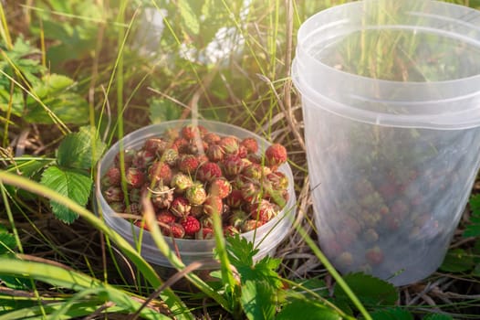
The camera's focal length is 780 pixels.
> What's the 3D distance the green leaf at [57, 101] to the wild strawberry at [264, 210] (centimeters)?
I'd say 15.3cm.
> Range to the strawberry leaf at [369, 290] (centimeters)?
The depth is 40.7cm.
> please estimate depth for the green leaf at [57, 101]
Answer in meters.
Its depth is about 0.467m.
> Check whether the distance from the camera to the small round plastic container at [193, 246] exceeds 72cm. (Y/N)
N
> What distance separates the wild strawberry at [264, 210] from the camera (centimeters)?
It's roughly 39.8cm from the lens.
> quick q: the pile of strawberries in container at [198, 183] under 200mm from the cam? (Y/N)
N
